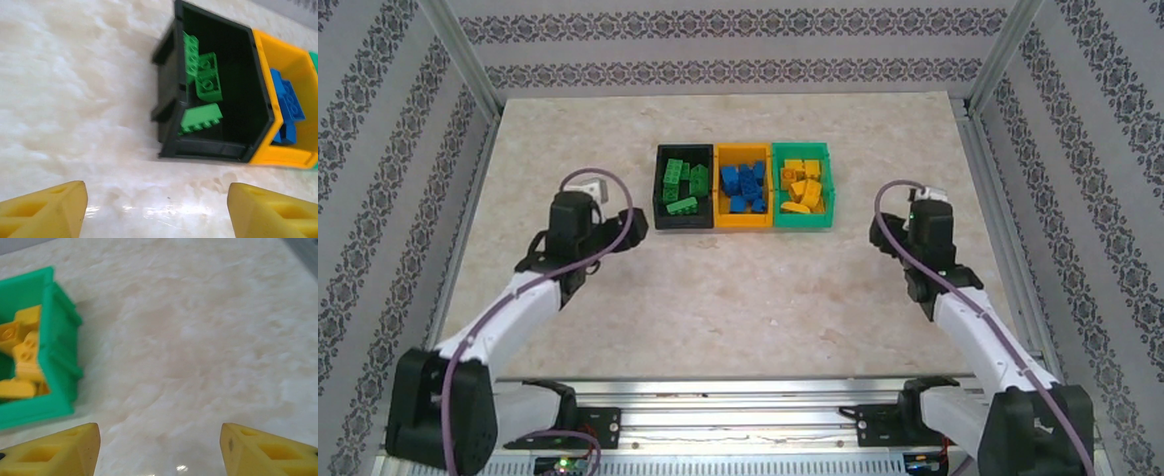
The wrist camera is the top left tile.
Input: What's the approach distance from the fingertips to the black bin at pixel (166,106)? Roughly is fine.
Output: 12 centimetres
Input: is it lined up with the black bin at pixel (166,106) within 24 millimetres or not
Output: Yes
